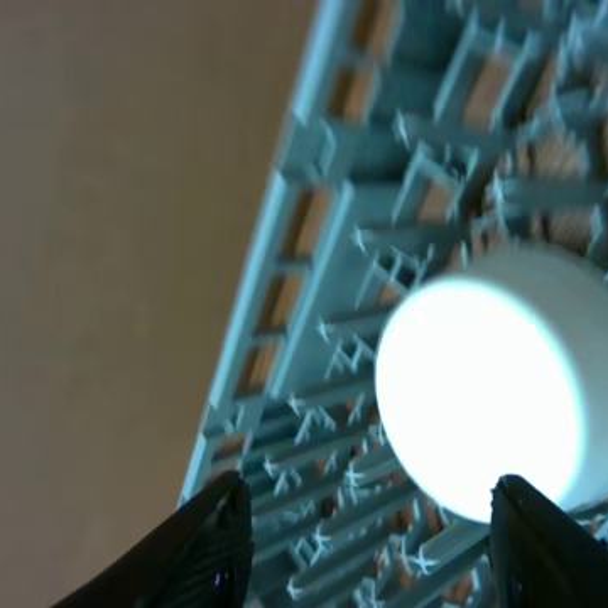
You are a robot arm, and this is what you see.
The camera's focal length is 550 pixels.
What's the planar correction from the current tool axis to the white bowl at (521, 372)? Right by 5 centimeters, down by 3 centimeters.
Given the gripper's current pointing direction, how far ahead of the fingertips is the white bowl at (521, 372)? 9 centimeters.
